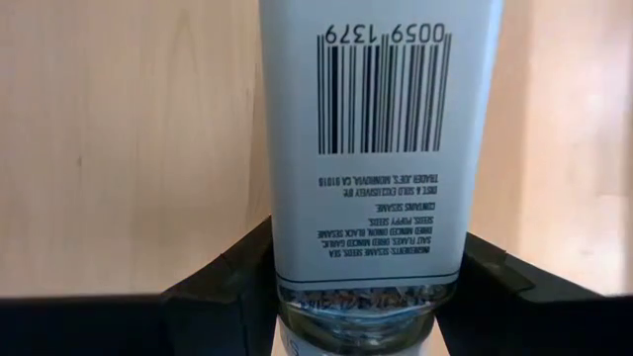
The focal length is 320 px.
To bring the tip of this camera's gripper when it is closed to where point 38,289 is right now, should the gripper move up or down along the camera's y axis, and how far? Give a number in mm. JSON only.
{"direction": "down", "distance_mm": 28}

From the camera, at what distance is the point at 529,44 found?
0.573ft

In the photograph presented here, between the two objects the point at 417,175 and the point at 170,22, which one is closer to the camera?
the point at 417,175

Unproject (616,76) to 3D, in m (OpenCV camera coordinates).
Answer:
(0.174, -0.059, 0.186)

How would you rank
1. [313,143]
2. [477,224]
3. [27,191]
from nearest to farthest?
[313,143], [27,191], [477,224]

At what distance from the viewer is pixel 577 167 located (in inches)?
7.16

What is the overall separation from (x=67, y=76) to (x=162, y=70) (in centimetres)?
3.8

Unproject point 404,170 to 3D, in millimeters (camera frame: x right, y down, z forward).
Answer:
(17, -2, 64)

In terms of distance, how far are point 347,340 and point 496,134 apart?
0.145 meters

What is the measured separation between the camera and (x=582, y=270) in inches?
7.23

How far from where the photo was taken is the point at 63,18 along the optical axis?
0.133 m

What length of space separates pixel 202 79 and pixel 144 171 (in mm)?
47

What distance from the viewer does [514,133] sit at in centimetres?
17.4

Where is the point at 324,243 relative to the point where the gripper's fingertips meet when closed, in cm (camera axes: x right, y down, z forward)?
(-0.9, -0.5, -4.1)

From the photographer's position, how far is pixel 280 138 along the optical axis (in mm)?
63

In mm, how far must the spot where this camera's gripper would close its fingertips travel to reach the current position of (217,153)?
72

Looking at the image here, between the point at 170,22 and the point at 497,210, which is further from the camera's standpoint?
the point at 497,210

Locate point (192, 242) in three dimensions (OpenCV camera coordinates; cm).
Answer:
(-5.5, 2.9, 14.4)

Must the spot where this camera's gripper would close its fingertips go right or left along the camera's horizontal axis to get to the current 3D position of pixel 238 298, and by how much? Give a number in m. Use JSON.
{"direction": "left", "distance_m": 0.025}

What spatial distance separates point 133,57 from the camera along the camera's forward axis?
13.8 cm

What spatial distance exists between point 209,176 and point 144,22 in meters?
0.072

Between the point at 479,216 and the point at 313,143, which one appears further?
the point at 479,216

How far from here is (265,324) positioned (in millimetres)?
80

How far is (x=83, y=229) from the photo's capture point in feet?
0.444

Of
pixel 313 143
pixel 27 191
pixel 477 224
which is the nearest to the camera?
pixel 313 143

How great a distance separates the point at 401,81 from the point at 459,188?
0.025 m

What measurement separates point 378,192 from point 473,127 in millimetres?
22
